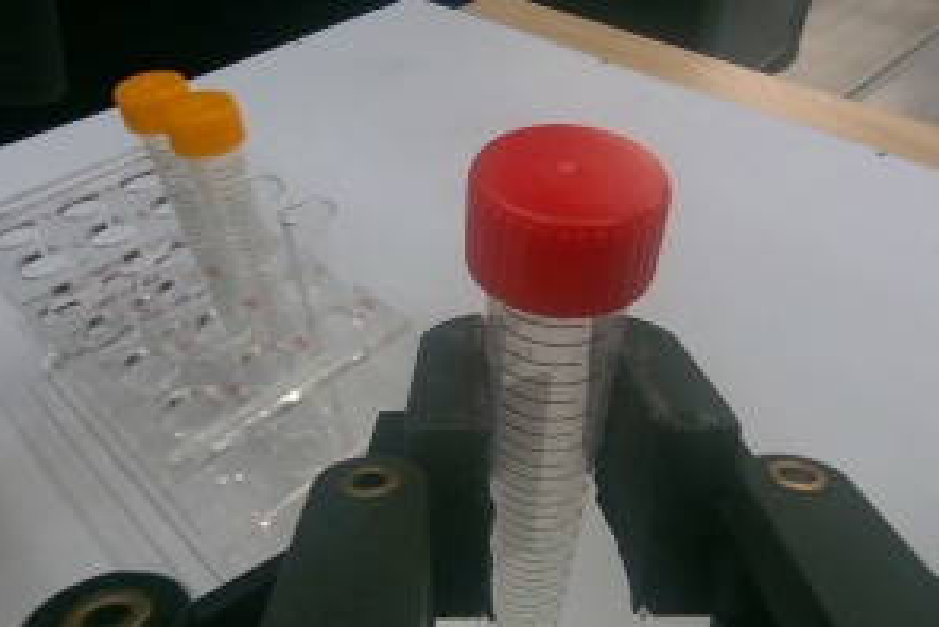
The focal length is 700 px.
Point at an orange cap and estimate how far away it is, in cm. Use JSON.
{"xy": [205, 125], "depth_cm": 18.9}
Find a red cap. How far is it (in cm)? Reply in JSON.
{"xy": [571, 189], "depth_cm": 6.2}
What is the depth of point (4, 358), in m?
0.298
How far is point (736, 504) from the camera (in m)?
0.075
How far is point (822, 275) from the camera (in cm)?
33.1
